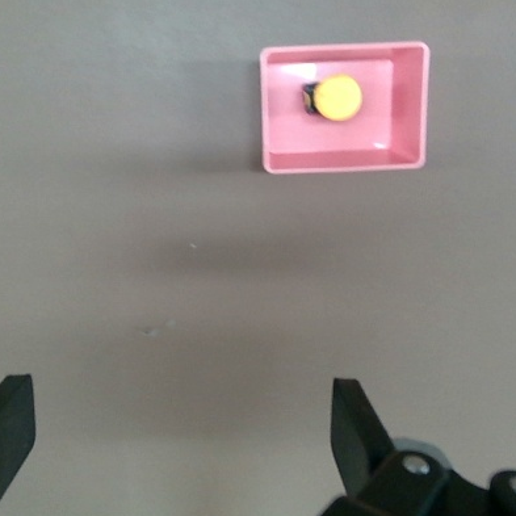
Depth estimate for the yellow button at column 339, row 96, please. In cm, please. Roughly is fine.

Approx. 44 cm

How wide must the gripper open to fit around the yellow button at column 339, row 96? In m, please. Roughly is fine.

Approx. 0.04 m

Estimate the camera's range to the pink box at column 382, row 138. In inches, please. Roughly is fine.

Approx. 21 in

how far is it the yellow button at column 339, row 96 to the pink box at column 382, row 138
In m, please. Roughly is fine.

Approx. 0.11 m

